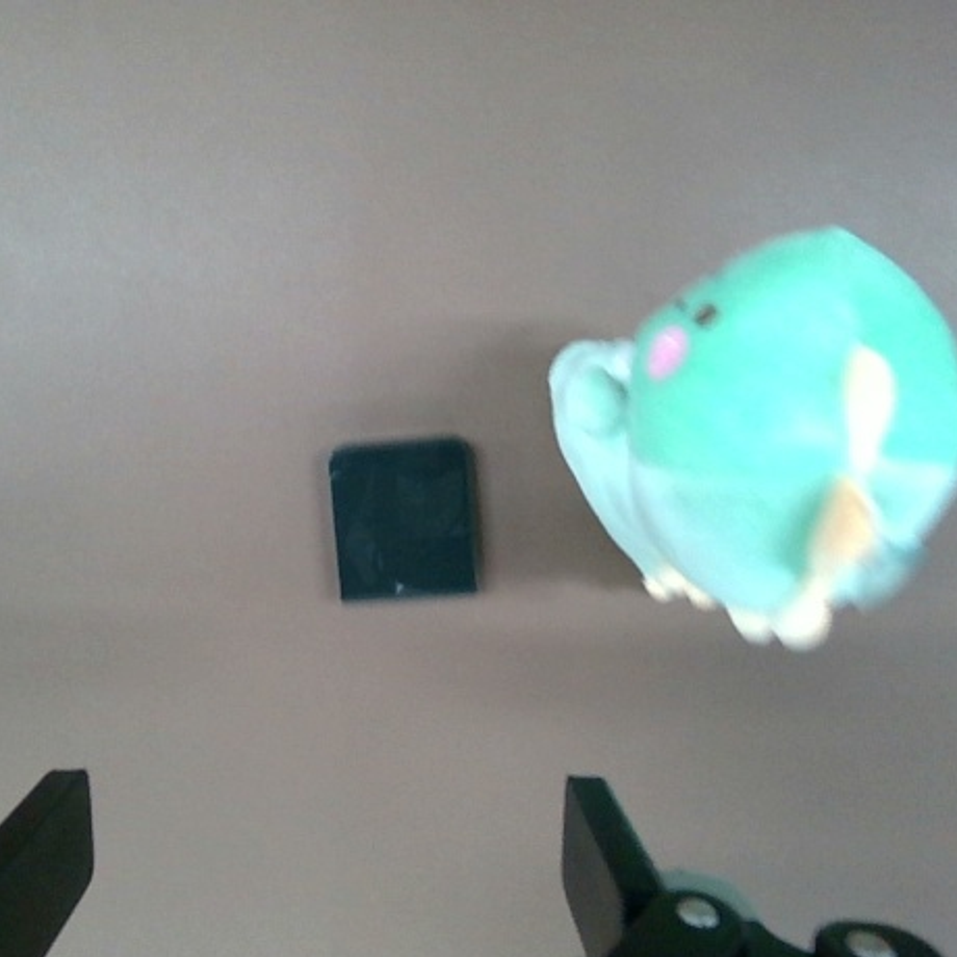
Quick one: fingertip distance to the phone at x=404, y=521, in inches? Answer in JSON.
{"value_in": 10.3}
